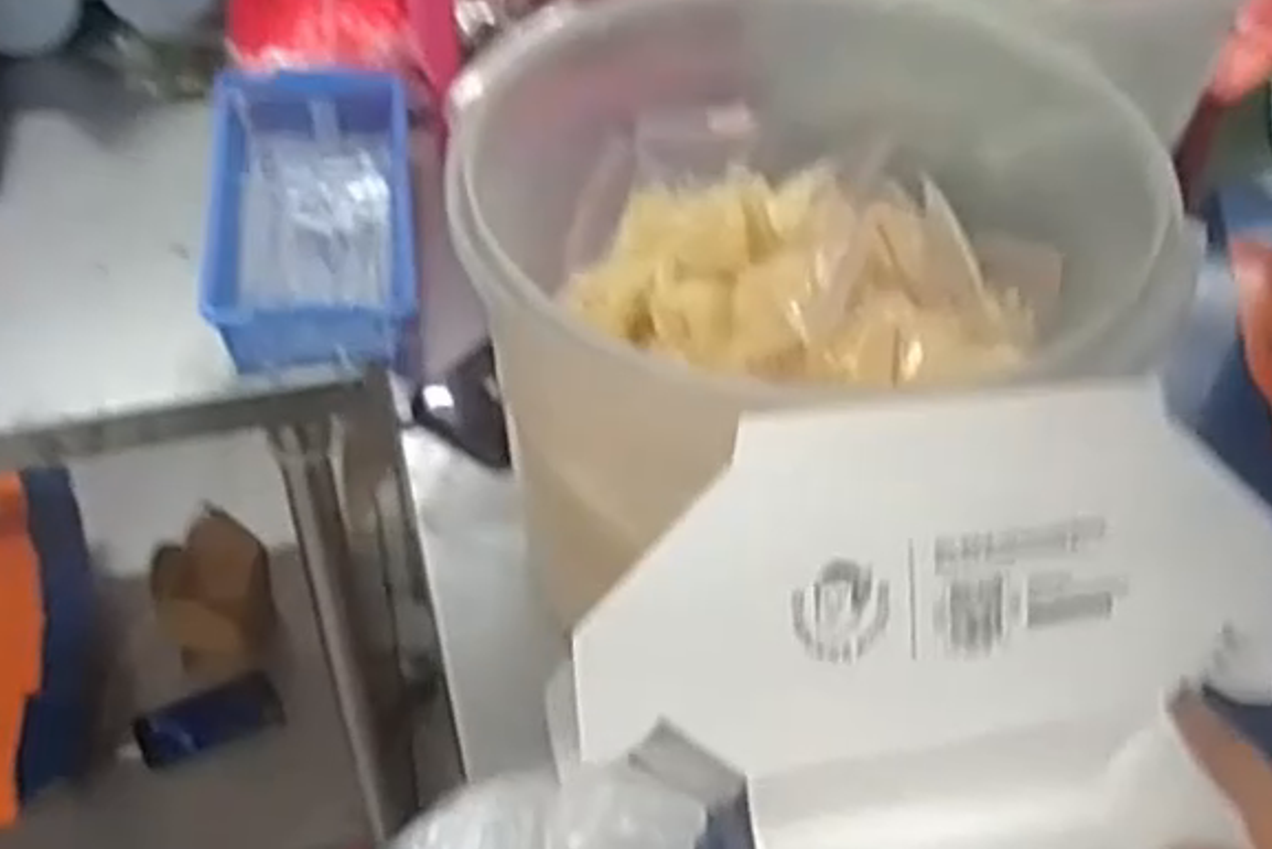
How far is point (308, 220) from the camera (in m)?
0.897
